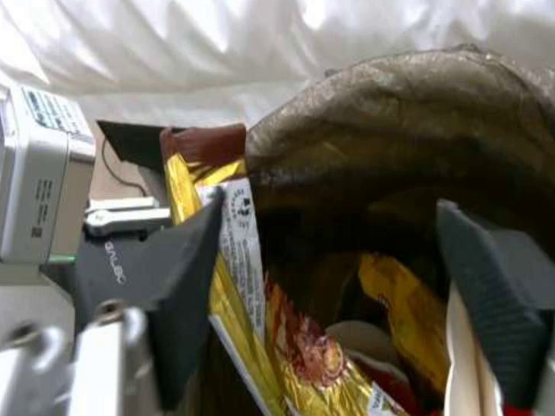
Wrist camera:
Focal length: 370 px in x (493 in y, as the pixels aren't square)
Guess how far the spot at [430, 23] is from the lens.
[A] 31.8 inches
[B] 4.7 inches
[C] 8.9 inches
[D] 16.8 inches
[C]
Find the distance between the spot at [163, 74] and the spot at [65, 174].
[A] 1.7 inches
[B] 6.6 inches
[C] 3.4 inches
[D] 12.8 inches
[D]
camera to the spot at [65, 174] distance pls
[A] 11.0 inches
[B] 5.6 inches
[B]
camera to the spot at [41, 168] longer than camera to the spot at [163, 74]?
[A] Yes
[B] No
[B]
